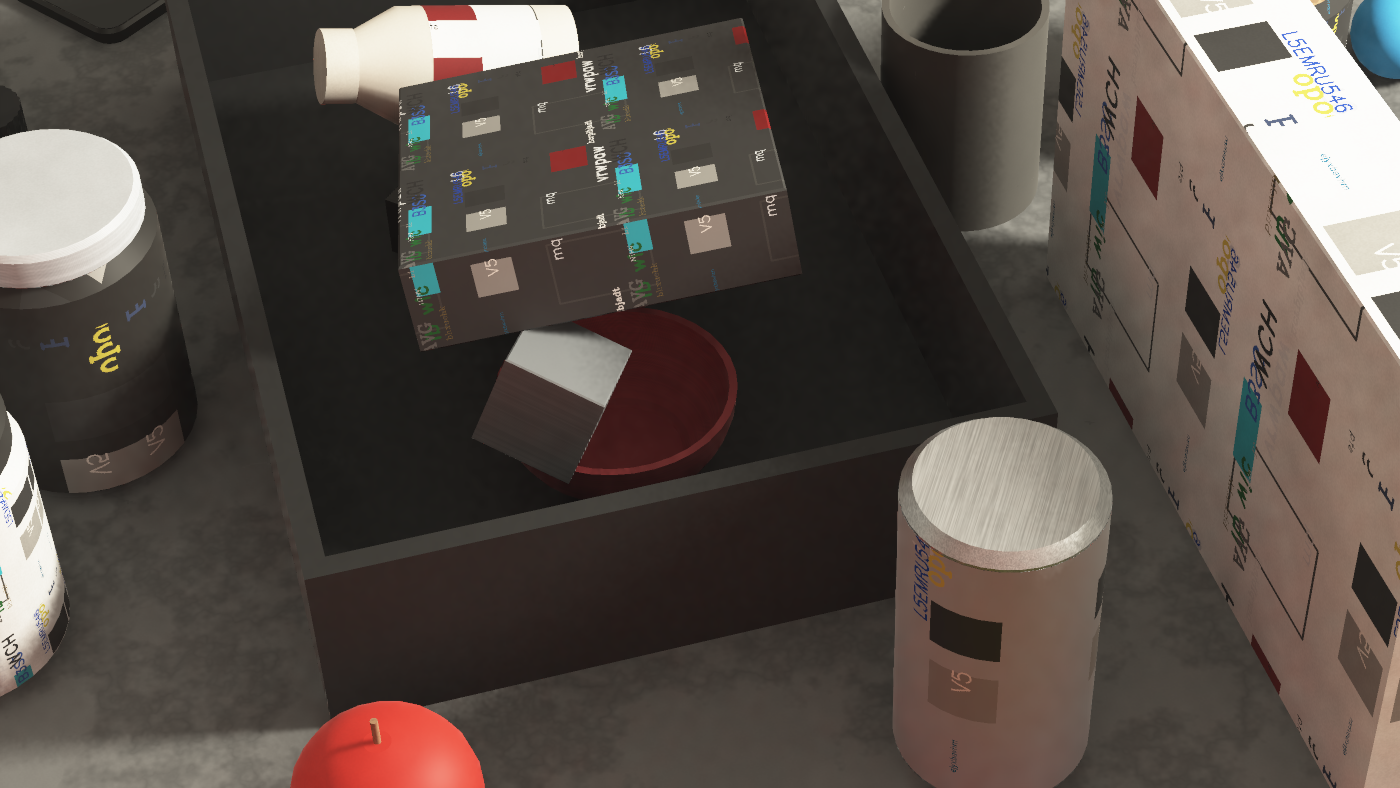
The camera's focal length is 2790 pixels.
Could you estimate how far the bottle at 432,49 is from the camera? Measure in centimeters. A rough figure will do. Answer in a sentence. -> That's 110 cm.
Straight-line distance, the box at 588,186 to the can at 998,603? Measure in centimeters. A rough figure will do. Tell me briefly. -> Approximately 23 cm.
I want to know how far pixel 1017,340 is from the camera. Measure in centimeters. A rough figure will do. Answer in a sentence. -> It's 98 cm away.
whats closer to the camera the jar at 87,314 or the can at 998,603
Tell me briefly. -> Should be the can.
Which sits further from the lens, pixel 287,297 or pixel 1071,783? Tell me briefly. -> Farther: pixel 287,297
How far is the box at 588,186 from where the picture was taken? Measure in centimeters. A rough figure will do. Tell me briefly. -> Roughly 98 cm from the viewpoint.
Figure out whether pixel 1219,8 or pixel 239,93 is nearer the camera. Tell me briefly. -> Should be pixel 1219,8.
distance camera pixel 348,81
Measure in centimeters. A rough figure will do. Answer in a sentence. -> The depth is 110 cm.
